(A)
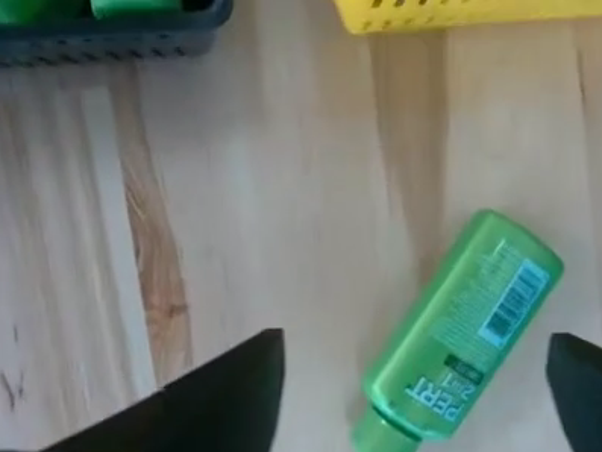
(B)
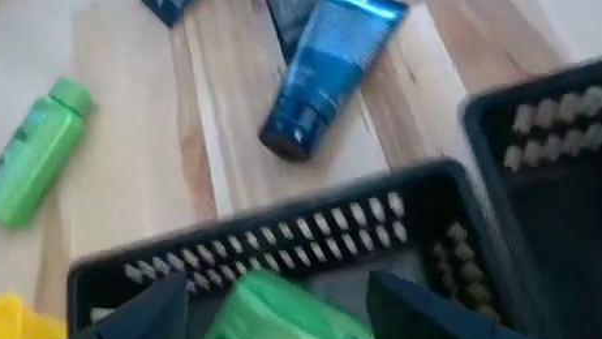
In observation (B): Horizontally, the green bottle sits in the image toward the left.
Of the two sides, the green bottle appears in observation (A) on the right.
